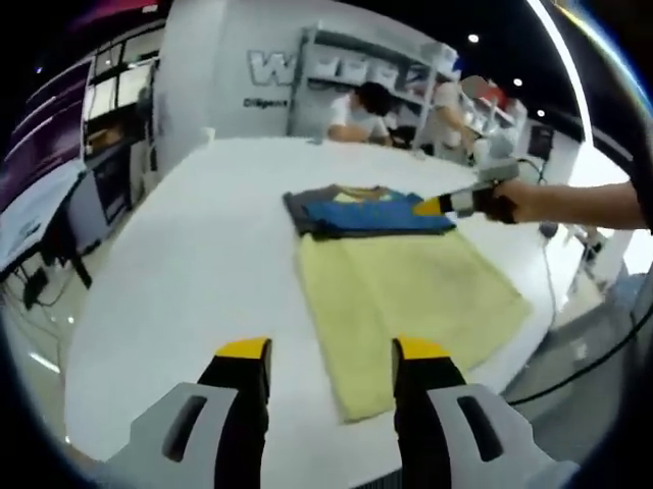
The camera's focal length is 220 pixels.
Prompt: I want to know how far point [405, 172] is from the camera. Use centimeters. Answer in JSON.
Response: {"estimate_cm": 77.2}

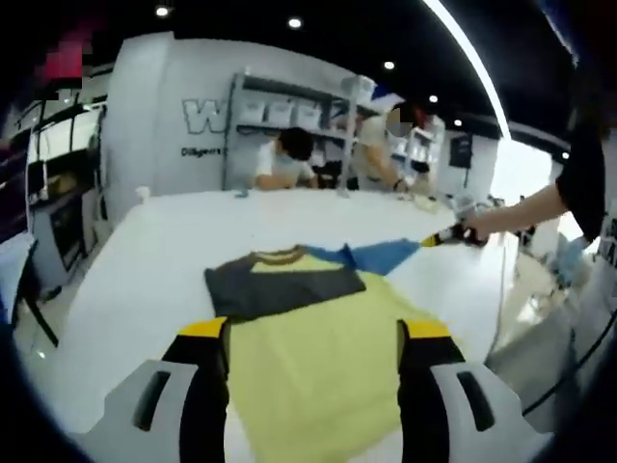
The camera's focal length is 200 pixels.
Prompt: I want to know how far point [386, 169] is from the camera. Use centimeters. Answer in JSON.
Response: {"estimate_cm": 151.6}

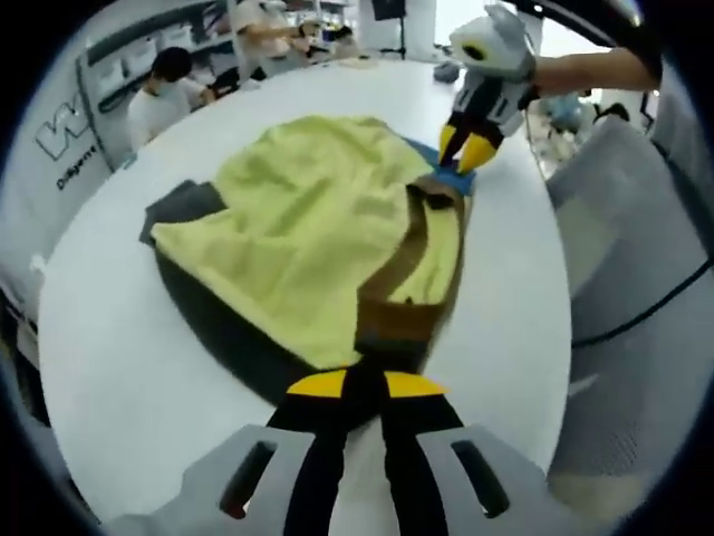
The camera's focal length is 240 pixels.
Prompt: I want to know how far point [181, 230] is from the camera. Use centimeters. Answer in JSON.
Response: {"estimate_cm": 12.6}

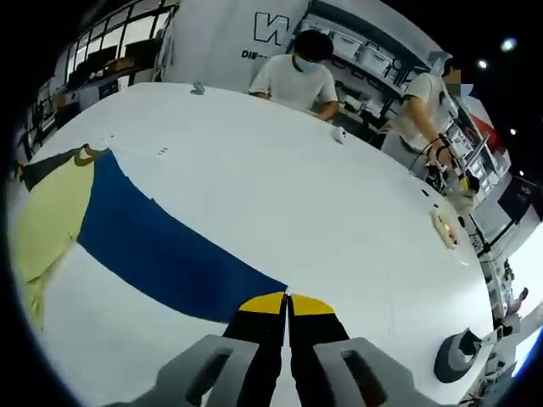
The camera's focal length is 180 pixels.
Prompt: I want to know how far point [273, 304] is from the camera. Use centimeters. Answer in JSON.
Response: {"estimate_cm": 9.3}

